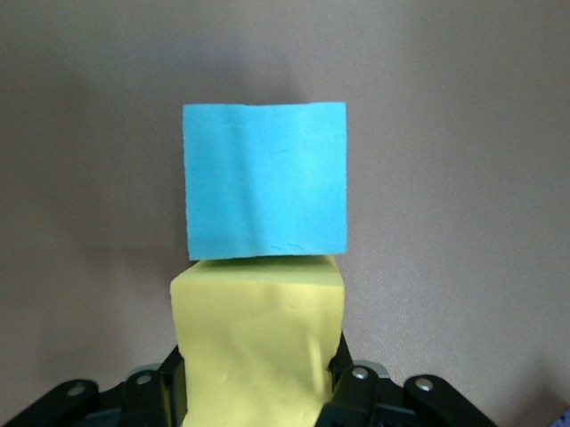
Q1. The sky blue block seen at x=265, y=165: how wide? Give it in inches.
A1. I'd say 2.4 in.

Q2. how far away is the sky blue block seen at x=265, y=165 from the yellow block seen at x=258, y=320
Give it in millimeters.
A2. Around 59 mm.

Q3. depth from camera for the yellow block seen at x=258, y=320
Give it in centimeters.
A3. About 12.8 cm.

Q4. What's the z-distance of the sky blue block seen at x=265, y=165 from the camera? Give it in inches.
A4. 5.2 in.

